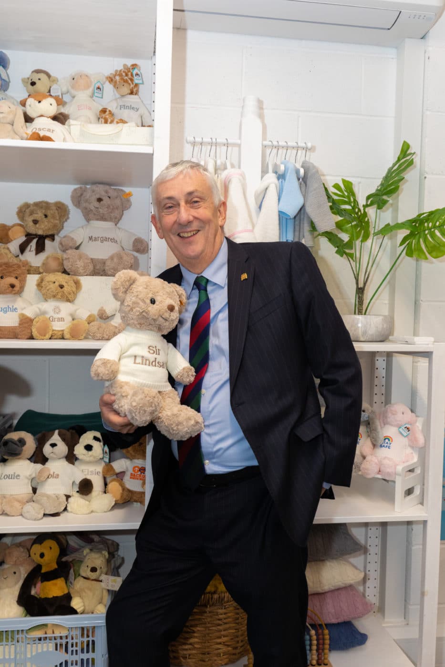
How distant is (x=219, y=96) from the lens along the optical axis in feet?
6.51

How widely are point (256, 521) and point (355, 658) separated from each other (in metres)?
0.78

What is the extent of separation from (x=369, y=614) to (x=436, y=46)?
2086mm

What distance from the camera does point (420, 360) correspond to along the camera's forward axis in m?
2.04

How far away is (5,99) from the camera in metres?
1.72

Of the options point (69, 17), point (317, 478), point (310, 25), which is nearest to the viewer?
point (317, 478)

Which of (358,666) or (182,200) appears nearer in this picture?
(182,200)

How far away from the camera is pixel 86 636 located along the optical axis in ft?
5.09

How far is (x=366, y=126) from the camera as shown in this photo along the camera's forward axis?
2.06 metres

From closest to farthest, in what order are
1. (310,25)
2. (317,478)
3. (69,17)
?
1. (317,478)
2. (69,17)
3. (310,25)

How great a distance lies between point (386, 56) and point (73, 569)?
2102 millimetres

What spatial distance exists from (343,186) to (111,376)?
1.08 meters

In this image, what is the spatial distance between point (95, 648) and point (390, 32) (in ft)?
7.25

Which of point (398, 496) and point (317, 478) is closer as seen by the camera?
point (317, 478)

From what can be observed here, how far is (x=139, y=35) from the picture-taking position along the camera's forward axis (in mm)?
1687

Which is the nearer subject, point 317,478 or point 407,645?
point 317,478

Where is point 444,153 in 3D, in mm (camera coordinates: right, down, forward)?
(811, -660, 2010)

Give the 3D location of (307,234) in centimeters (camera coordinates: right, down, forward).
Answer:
(28, -32, 177)

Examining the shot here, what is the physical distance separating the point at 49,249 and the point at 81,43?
2.20ft

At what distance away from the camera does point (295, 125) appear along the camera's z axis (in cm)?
203

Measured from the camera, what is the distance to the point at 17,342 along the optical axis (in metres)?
1.47

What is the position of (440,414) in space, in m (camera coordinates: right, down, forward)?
(0.65, 0.24, 1.64)

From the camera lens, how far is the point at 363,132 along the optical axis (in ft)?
6.77
